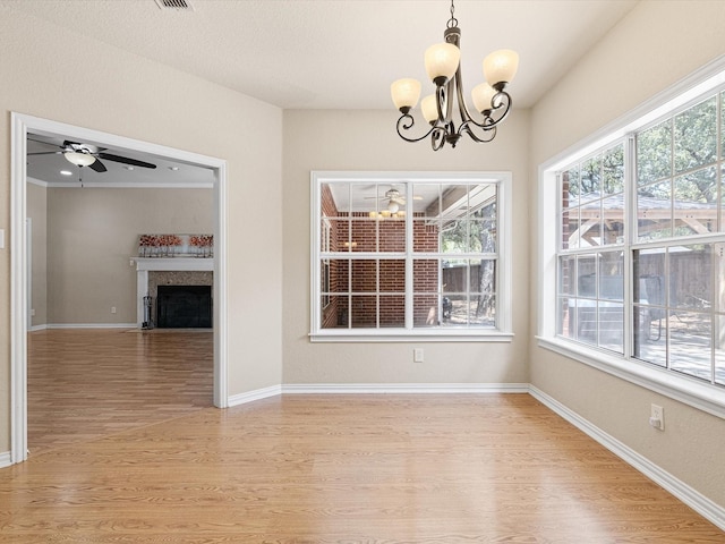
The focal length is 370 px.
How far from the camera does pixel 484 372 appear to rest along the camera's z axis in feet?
12.1

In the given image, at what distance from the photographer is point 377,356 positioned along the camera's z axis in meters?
3.69

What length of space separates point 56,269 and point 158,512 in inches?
312

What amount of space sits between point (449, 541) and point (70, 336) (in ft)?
25.4

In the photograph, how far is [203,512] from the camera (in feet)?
6.00

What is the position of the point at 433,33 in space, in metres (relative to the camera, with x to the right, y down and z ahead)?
(0.49, -1.64, 2.51)

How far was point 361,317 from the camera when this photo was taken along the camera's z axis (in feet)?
12.7

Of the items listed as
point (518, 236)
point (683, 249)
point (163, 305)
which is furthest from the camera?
point (163, 305)

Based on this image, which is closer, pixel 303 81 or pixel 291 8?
pixel 291 8

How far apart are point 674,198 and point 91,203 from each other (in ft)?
30.6

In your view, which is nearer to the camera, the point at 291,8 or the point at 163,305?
the point at 291,8

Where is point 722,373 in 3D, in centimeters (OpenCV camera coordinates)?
(182, 51, 185)

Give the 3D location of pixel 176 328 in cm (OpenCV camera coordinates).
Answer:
(-387, 116, 759)

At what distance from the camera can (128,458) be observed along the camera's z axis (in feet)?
7.79

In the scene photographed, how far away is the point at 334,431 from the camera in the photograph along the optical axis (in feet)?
9.12

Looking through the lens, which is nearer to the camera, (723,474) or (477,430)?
(723,474)

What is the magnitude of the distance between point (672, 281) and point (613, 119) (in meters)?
1.13

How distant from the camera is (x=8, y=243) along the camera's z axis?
7.47 ft

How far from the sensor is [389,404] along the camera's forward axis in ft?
11.0

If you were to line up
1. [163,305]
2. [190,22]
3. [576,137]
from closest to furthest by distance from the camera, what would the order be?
1. [190,22]
2. [576,137]
3. [163,305]

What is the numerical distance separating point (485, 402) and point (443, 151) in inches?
96.2

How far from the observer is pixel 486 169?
12.0 ft

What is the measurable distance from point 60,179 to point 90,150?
3692mm
